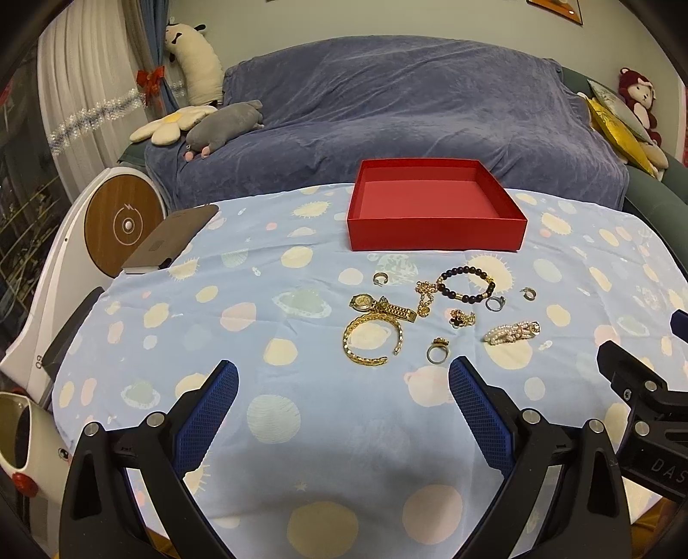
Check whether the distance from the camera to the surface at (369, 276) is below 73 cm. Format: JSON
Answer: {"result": true}
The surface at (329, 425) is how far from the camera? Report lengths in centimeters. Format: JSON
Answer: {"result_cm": 19.8}
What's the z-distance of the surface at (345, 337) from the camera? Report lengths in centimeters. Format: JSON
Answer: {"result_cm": 25.8}
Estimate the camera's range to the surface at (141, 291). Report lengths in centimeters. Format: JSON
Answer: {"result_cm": 35.9}
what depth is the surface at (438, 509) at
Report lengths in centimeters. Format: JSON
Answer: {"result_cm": 13.4}
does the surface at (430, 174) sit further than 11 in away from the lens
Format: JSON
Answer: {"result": true}
